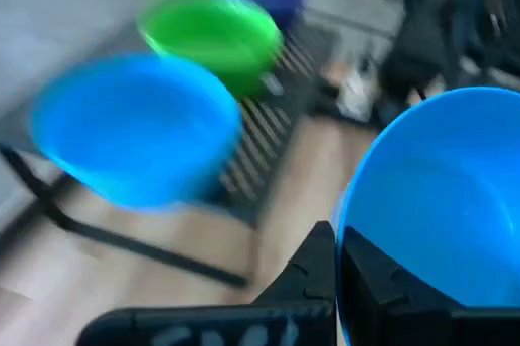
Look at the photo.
**To get to the light blue bowl seen at x=138, y=120 in this view, which way must the green bowl seen at x=220, y=33 slide, left or right?
1) left 2) right**
1)

**Is the light blue bowl seen at x=138, y=120 slimmer than 9.7 inches?
1) No 2) Yes**
2)

**In the image, is the light blue bowl seen at x=138, y=120 down or up with respect to the green bowl seen at x=220, y=33?
1) down 2) up**
1)

